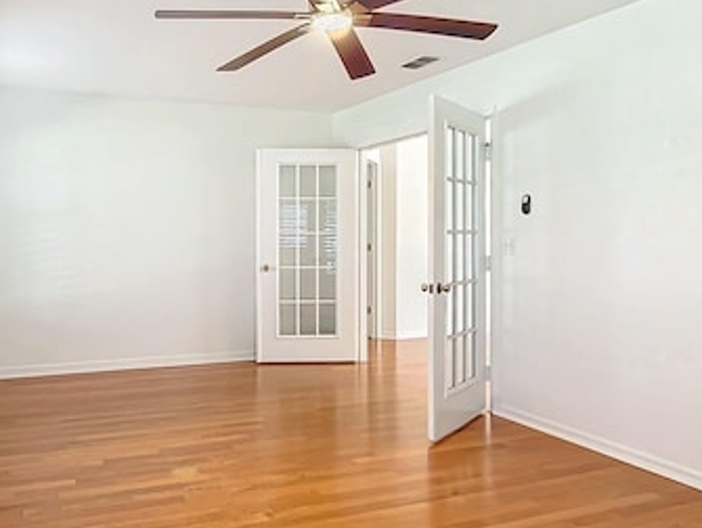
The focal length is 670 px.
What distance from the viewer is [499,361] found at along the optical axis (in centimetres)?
482

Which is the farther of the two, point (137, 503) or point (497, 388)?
point (497, 388)

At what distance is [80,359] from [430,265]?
3328 millimetres

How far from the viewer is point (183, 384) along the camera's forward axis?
5418 millimetres

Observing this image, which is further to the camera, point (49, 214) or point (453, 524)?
point (49, 214)

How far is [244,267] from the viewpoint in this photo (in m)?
6.49

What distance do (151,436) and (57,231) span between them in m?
2.43

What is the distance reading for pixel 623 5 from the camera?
3.88 meters

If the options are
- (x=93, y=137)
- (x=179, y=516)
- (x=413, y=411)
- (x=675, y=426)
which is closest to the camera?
(x=179, y=516)

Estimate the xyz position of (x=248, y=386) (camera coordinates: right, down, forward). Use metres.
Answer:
(-0.85, 0.99, 5.45)

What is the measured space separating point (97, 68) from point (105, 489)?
9.97ft

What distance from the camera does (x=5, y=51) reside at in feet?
13.8

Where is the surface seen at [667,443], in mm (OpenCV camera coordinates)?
(1607, 920, 3794)

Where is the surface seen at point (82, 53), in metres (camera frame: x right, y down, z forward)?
(-1.82, -1.43, 4.33)

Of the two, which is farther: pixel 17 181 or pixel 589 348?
pixel 17 181

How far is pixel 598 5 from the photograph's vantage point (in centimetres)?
386

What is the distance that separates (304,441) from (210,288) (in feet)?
8.52

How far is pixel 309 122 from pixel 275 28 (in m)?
2.82

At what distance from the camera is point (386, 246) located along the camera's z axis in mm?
8144

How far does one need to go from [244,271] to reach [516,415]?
9.58 feet

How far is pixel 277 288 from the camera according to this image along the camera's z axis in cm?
639

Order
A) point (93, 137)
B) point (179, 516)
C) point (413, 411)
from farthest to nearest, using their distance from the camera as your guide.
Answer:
point (93, 137) > point (413, 411) > point (179, 516)

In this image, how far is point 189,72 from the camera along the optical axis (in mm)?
4936
